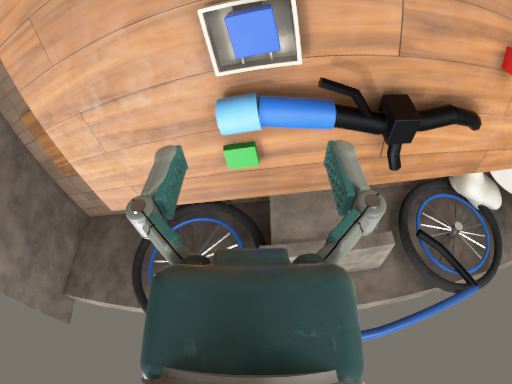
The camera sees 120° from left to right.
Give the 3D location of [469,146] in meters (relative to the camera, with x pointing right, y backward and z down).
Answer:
(0.504, -0.414, -0.107)

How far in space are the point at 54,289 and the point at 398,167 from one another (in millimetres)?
2445

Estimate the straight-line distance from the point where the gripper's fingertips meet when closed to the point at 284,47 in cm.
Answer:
26.1

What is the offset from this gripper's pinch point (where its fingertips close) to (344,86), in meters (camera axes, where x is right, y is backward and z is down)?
(0.119, -0.173, -0.122)

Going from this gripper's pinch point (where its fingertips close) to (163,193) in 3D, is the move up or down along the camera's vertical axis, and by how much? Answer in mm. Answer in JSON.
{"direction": "down", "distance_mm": 20}

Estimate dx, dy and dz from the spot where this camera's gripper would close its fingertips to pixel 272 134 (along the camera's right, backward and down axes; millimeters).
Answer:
(30, -306, -82)

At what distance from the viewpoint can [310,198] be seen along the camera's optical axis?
142.9 cm

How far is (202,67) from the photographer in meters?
0.324

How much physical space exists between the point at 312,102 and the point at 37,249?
2.235 m

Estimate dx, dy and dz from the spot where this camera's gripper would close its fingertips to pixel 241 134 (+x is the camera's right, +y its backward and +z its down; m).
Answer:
(-0.025, -0.306, -0.082)

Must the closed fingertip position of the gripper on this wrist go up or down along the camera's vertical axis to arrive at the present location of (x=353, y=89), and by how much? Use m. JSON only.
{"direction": "up", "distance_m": 0.120}

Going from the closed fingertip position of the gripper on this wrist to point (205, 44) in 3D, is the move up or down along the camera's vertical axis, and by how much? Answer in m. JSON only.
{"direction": "up", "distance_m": 0.188}

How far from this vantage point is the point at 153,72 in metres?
0.324

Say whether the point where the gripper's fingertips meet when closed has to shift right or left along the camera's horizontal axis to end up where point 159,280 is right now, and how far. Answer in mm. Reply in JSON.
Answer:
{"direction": "left", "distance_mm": 25}

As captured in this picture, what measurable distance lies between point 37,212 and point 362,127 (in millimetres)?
2283

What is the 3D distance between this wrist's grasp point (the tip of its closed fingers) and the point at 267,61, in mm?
246

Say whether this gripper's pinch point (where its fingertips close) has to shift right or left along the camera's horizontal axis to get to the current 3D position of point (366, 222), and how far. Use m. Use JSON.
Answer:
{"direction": "right", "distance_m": 0.042}

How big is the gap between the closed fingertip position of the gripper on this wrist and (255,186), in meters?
0.416

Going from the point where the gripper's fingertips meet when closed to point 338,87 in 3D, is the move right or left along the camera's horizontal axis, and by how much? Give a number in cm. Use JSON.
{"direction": "right", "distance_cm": 11.0}

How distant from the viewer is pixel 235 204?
188.2cm
